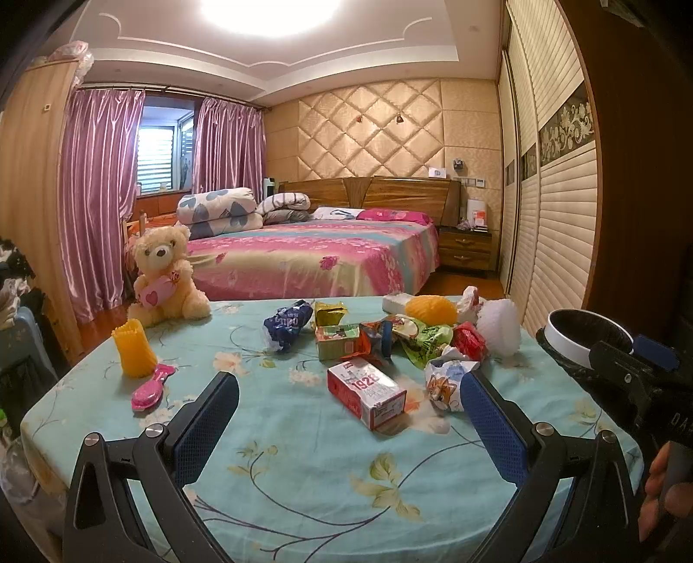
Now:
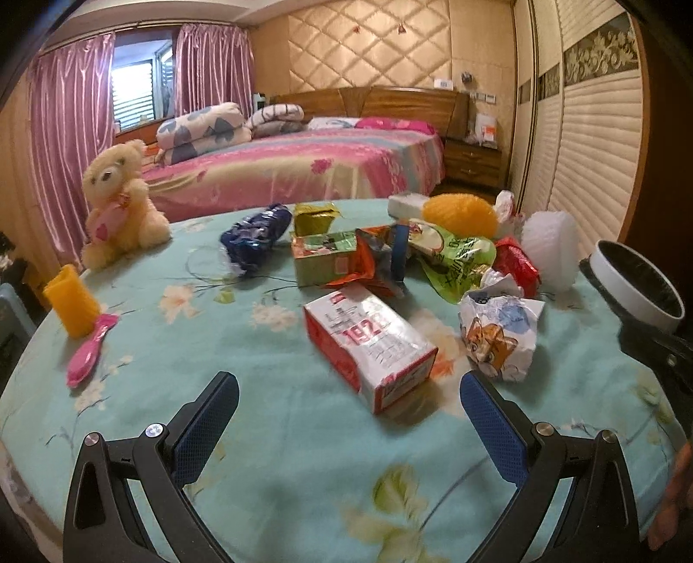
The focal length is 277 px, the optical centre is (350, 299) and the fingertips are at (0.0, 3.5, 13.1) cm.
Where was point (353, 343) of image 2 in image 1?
[358, 389]
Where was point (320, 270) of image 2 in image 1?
[335, 349]
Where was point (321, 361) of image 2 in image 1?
[338, 402]
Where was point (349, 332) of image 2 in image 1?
[355, 383]
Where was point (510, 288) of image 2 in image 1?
[457, 356]
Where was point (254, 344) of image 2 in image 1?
[293, 393]
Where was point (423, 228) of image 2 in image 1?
[405, 321]
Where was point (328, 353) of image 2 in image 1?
[342, 399]
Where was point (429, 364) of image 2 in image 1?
[402, 401]
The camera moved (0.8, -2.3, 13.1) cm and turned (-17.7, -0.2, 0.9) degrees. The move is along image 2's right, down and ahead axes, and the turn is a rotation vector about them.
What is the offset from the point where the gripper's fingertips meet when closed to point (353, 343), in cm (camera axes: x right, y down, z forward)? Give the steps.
Match in image 1: (358, 389)
Lens distortion: too large to triangulate
Depth: about 16.4 cm
Right of the camera = (x - centre x) * depth / focal length = (353 - 350) * 16.4 / 277 = 0.2 cm
Down from the camera = (y - centre y) * depth / focal length = (343 - 299) * 16.4 / 277 = 2.6 cm
Offset = (right, down, depth) - fingertips = (0.2, 2.6, 16.4) - (0.0, 3.5, 13.1) = (0.2, -0.9, 3.3) cm
Is that point where the fingertips would close? no
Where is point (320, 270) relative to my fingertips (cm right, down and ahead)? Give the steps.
Match in image 1: (335, 349)
Lens distortion: small
Corrected for the turn = (335, 349) rotated by (17.7, 0.2, -0.9) degrees = (336, 263)
Parallax in x = 336 - 320 = 16 px
Pixels from centre = 336 - 350 = -14 px
Depth = (focal length * move right - pixels from centre * move ahead) / parallax = (277 * 0.8 - (-14) * 13.1) / 16 = (221.6 - (-183.4)) / 16 = 405 / 16 = 25.3 cm
Right of the camera = (x - centre x) * depth / focal length = (320 - 350) * 25.3 / 277 = -2.7 cm
Down from the camera = (y - centre y) * depth / focal length = (270 - 299) * 25.3 / 277 = -2.6 cm
Offset = (right, down, depth) - fingertips = (-2.7, -2.6, 25.3) - (0.0, 3.5, 13.1) = (-2.7, -6.1, 12.2) cm
Is that point where the fingertips would close? no
